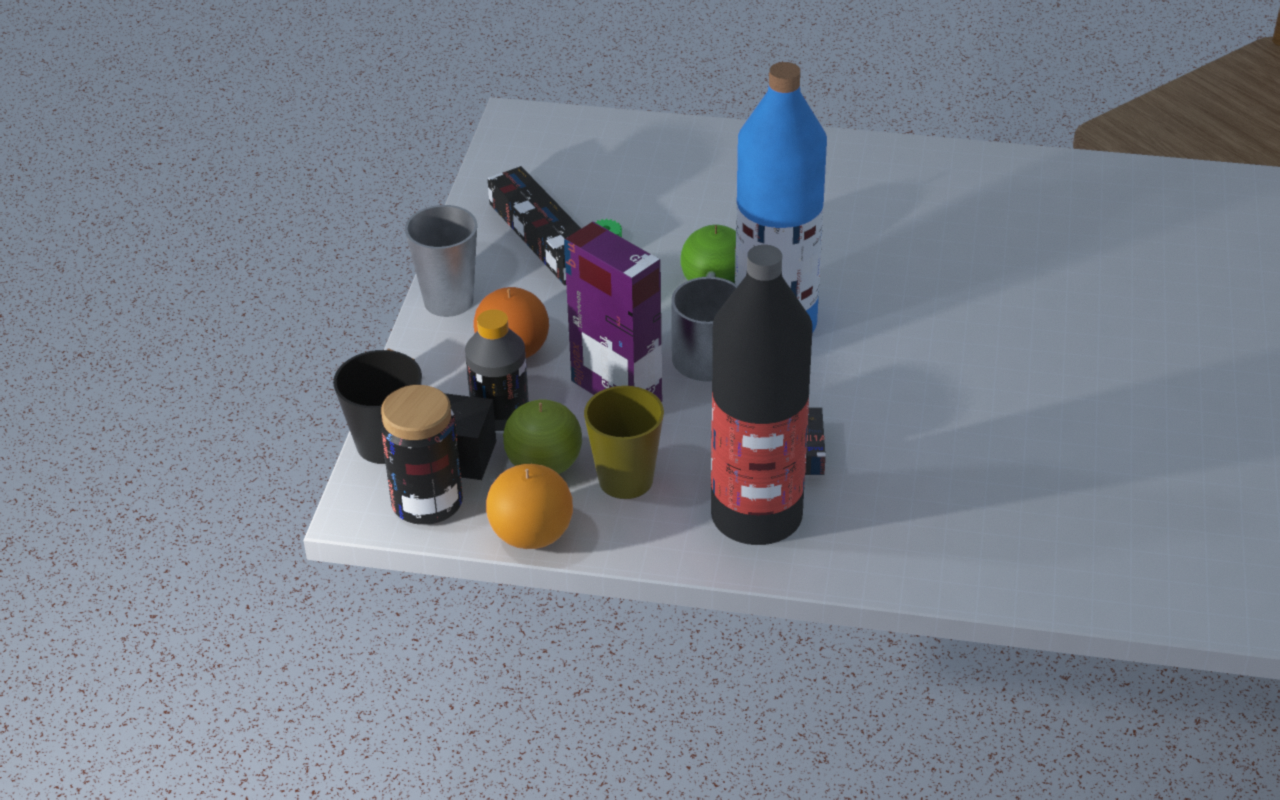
Of the spot at (982, 35) and the bottle at (497, 365), the shallower in depth is the bottle at (497, 365).
The bottle at (497, 365) and the cup at (444, 257) are eighteen centimetres apart.
Between the cup at (444, 257) and the spot at (824, 75), the more distant from the lens is the spot at (824, 75).
